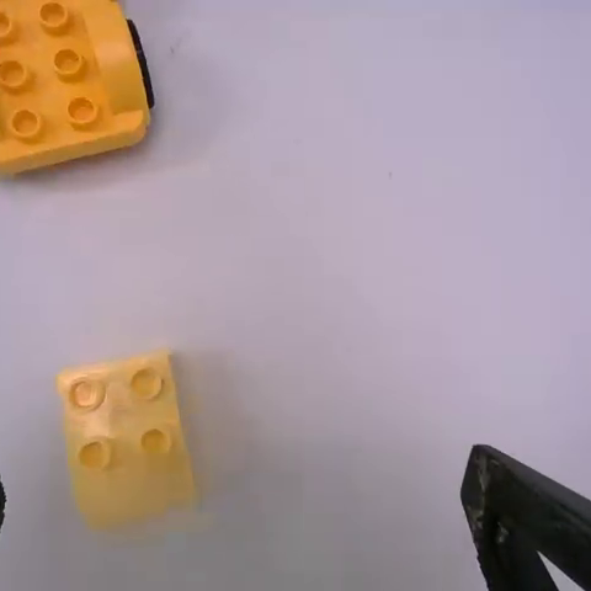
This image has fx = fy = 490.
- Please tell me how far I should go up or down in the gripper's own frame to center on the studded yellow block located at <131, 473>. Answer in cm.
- 2.4cm down
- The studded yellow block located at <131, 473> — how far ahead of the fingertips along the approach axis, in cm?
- About 2.5cm
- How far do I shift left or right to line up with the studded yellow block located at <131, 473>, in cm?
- 2.6cm left
